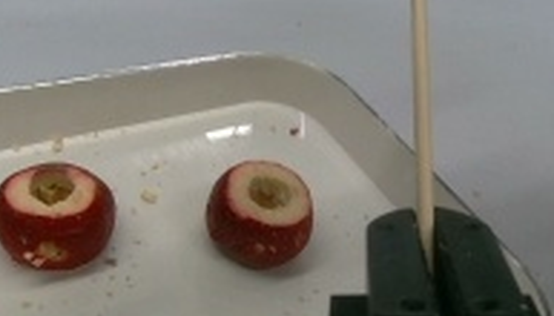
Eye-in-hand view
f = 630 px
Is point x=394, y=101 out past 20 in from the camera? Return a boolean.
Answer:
False
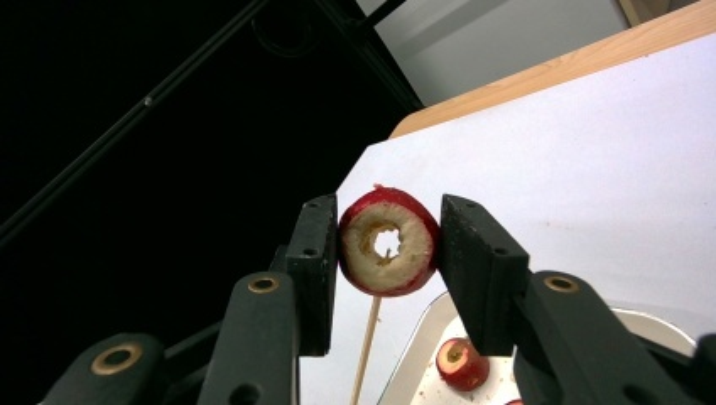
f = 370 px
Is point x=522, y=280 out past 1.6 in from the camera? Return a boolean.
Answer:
True
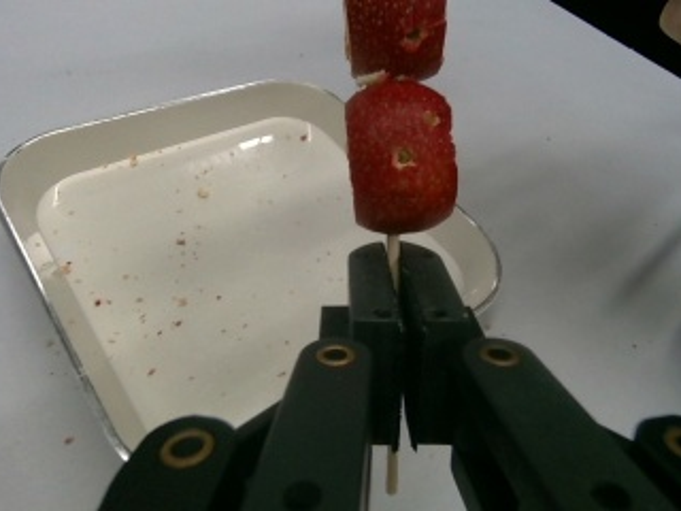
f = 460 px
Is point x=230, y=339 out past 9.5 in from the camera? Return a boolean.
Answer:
False
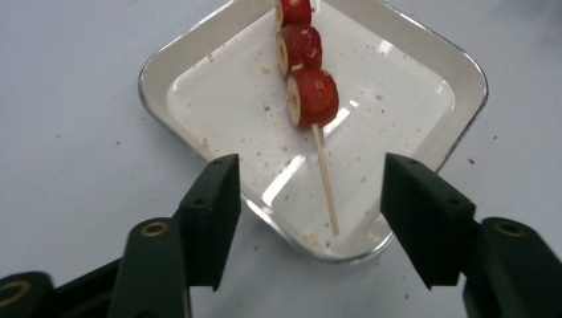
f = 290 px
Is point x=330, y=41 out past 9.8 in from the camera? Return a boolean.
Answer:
False
